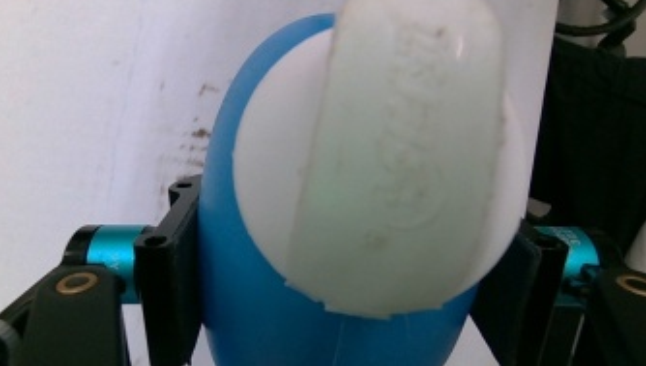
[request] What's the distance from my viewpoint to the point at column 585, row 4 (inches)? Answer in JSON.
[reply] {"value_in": 38.7}
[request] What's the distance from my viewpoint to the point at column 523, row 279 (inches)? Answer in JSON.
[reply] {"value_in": 3.2}
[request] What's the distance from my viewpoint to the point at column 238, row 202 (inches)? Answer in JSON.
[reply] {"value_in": 2.8}
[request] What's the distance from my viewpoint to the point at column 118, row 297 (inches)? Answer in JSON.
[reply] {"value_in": 2.7}
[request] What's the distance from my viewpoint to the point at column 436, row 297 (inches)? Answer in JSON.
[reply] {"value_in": 2.7}
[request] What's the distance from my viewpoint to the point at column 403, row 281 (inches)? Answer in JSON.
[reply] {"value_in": 2.6}
